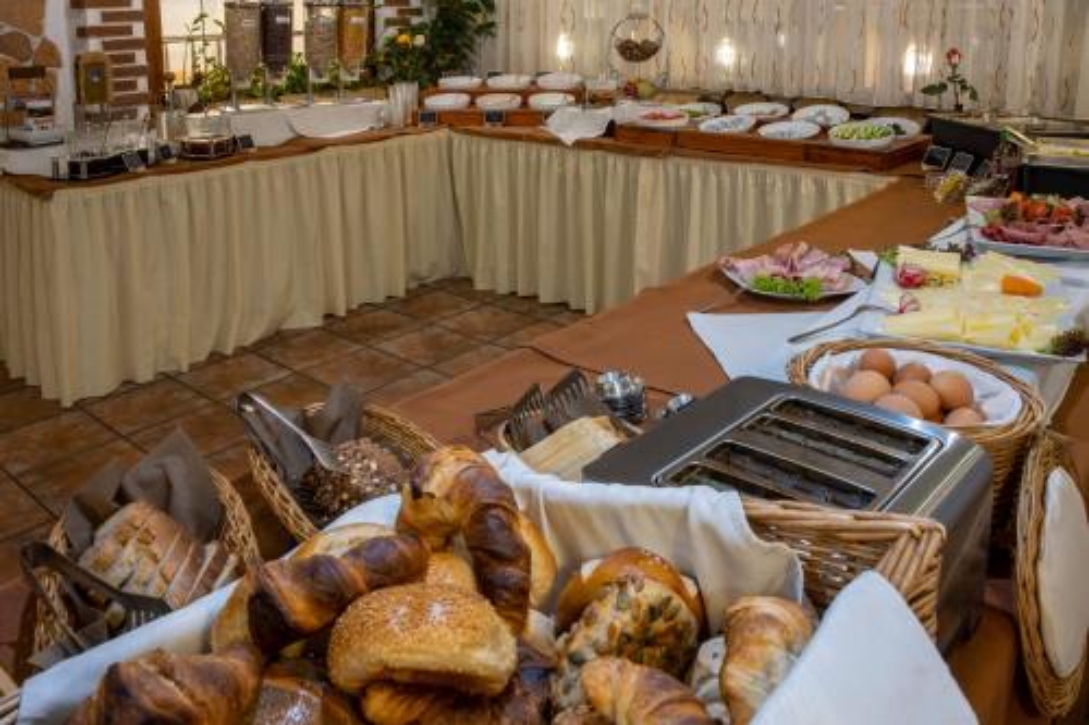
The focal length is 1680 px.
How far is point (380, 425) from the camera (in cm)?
161.4
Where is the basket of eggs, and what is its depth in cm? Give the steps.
Pixel: (935, 397)
Endpoints: (813, 347), (1031, 443)
Apparent size = sqrt((1031 - 813)^2 + (443 - 347)^2) = 238 px
Physical size: about 23.2 cm
Distance from the camera = focal length * physical size / apparent size = 1680 * 23.2 / 238 = 163.8 cm
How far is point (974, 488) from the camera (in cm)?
132.4
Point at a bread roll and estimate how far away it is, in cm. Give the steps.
Pixel: (423, 641)
Endpoints: (329, 641), (515, 643)
Apparent size = sqrt((515 - 329)^2 + (643 - 641)^2) = 186 px
Physical size: about 11.6 cm
Distance from the camera = focal length * physical size / apparent size = 1680 * 11.6 / 186 = 104.8 cm
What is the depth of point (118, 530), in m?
1.328
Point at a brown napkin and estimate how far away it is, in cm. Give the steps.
Pixel: (149, 484)
Endpoints: (66, 510), (210, 477)
Apparent size = sqrt((210 - 66)^2 + (510 - 477)^2) = 148 px
Physical size: about 12.5 cm
Distance from the camera = focal length * physical size / apparent size = 1680 * 12.5 / 148 = 141.9 cm
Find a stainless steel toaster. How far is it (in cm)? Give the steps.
Pixel: (828, 469)
Endpoints: (663, 421), (989, 521)
Apparent size = sqrt((989 - 663)^2 + (521 - 421)^2) = 341 px
Physical size: about 27.9 cm
Distance from the camera = focal length * physical size / apparent size = 1680 * 27.9 / 341 = 137.5 cm
